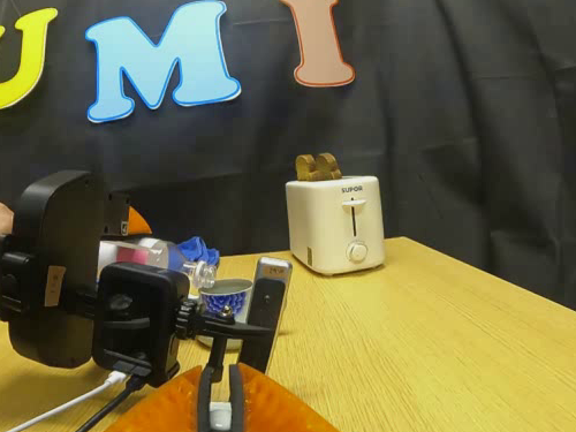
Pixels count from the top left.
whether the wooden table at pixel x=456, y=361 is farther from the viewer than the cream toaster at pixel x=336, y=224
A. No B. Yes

A

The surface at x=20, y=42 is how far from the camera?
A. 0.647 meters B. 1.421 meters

A

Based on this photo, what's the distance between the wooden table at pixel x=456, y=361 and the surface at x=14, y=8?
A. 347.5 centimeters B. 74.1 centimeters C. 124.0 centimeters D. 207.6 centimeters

C

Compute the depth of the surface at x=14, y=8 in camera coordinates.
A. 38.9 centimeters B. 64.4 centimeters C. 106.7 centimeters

B

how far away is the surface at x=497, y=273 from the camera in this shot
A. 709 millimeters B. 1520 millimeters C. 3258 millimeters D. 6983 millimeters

A

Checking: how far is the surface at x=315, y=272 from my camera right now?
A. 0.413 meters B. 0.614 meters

B

